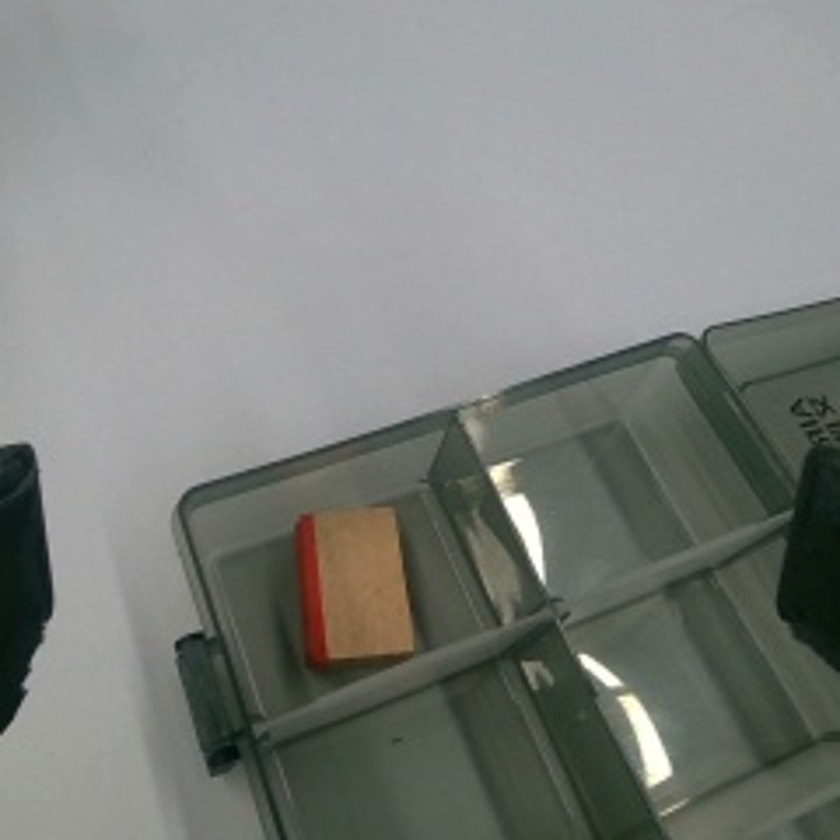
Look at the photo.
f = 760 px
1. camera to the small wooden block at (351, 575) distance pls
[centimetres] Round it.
About 18 cm from the camera.
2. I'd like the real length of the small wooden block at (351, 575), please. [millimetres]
Looks like 34 mm.
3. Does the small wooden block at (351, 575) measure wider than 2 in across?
No
